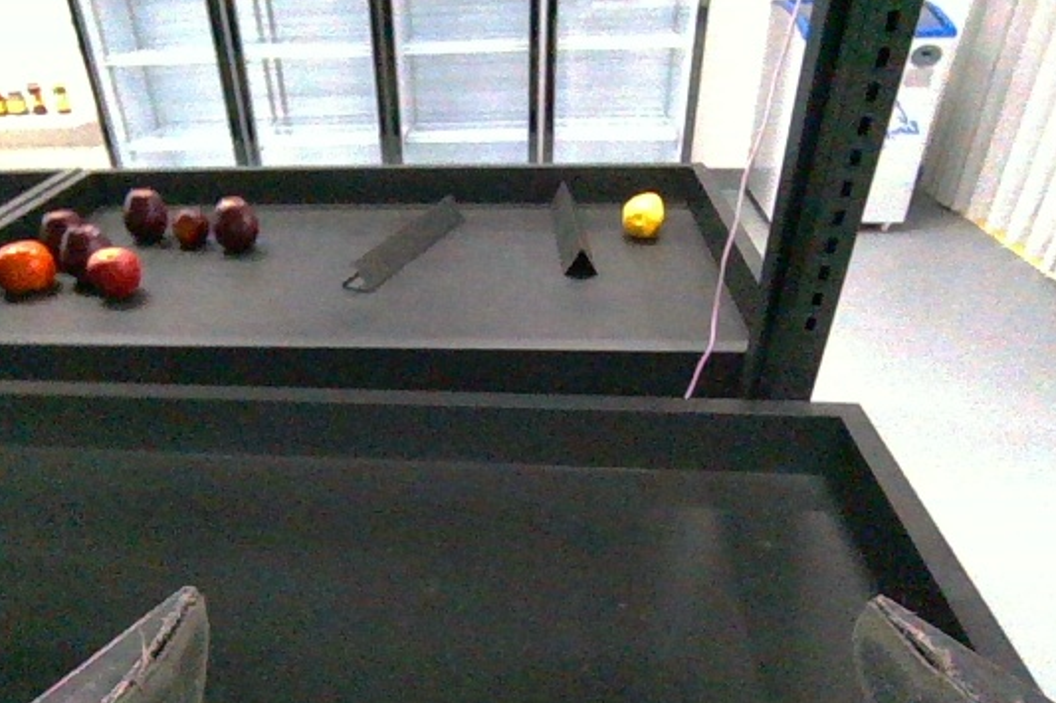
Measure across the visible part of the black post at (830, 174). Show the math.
Physical size ≈ 7.1 cm
Edge pixels: (784, 161), (868, 186)
Size in the image = √((868 - 784)² + (186 - 161)²) = 88 px
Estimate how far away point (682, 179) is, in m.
1.432
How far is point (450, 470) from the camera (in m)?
0.788
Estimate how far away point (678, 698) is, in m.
0.558
